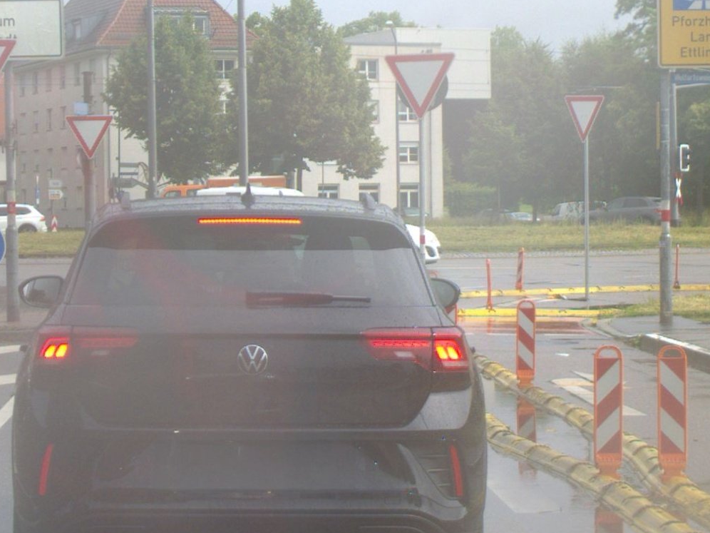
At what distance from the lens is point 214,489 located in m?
8.56

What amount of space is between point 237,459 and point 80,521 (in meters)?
0.59

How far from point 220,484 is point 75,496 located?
0.51 metres

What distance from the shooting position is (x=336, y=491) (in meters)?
8.66

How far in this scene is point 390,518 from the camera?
8556mm

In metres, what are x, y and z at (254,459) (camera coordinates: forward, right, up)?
(8.53, -0.35, -0.67)

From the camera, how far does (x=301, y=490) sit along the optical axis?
28.4ft

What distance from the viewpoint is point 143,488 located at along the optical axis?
8.49m

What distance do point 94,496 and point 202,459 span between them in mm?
415

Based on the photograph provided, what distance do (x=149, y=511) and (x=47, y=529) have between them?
0.39 m

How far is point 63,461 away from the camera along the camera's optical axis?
853 cm

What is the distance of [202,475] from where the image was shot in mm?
8442

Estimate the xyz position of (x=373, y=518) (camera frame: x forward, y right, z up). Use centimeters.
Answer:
(857, 6, -87)

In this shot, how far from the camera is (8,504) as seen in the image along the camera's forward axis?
8.50 metres

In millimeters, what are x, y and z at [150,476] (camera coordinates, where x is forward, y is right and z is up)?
(8495, -714, -725)

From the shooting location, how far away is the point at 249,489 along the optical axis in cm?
861
